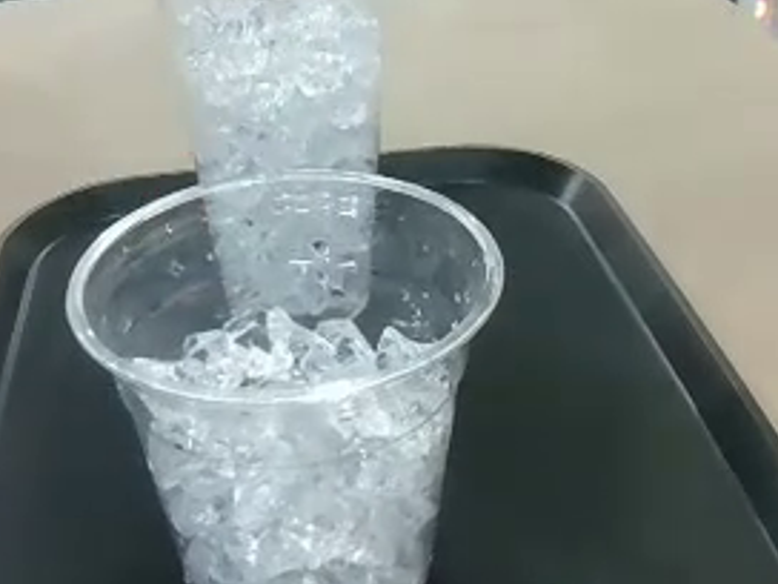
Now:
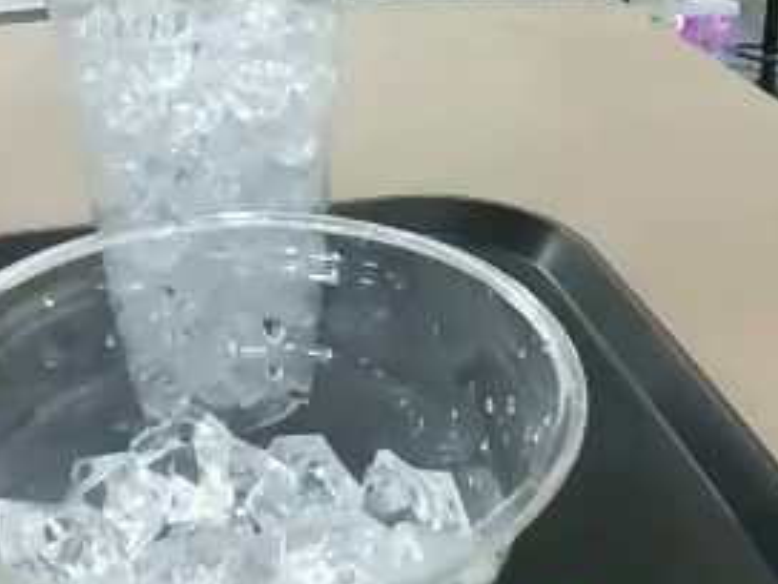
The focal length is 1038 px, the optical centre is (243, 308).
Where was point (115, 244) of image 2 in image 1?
[213, 191]
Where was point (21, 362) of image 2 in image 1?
[153, 269]
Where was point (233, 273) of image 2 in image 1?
[295, 211]
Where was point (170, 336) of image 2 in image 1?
[250, 253]
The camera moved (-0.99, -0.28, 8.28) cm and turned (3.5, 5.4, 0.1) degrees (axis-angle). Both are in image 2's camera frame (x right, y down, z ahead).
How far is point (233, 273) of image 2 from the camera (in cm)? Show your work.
In image 1: (295, 211)
Lens distortion: small
Without the rotation = (295, 211) rotated by (-3.5, -5.4, -0.1) degrees = (197, 275)
Shift in x = 197 − 233 = -36 px
Pixels from centre = 197 − 243 = -46 px
Depth = (focal length × move right − pixels from centre × move ahead) / shift = (1038 × (-0.99) − (-46) × 8.28) / (-36) = (-1027.62 − (-380.88)) / (-36) = -646.74 / (-36) = 18.0 cm
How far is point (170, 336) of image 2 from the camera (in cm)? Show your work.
In image 1: (250, 253)
Lens distortion: small
Without the rotation = (250, 253) rotated by (-3.5, -5.4, -0.1) degrees = (152, 316)
Shift in y = 316 − 336 = -20 px
Pixels from centre = 316 − 308 = 8 px
Depth = (focal length × move down − pixels from centre × move ahead) / shift = (1038 × (-0.28) − 8 × 8.28) / (-20) = (-290.64 − 66.24) / (-20) = -356.88 / (-20) = 17.8 cm
